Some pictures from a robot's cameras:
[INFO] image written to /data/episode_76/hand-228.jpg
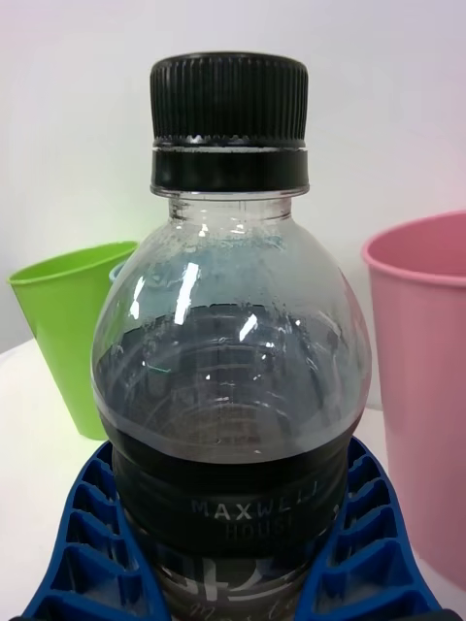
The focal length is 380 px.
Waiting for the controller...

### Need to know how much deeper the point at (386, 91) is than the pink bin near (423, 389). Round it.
4 inches

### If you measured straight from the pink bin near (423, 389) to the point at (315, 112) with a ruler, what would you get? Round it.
10 inches

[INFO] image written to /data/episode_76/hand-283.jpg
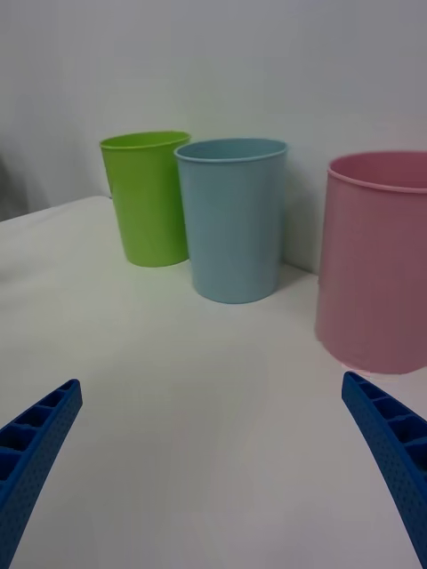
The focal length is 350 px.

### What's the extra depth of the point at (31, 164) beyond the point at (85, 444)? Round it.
43 inches

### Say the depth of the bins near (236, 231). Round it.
19 inches

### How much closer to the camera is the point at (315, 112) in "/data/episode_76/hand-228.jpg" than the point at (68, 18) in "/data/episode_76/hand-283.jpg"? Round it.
19 inches

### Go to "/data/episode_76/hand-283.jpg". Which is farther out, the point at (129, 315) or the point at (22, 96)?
the point at (22, 96)

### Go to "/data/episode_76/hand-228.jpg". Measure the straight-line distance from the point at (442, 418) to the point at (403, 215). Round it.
8 inches

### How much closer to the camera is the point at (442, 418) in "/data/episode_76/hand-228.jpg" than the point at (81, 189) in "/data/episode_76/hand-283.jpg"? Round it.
39 inches

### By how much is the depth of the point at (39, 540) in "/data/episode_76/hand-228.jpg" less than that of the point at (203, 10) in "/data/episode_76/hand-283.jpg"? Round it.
8 inches

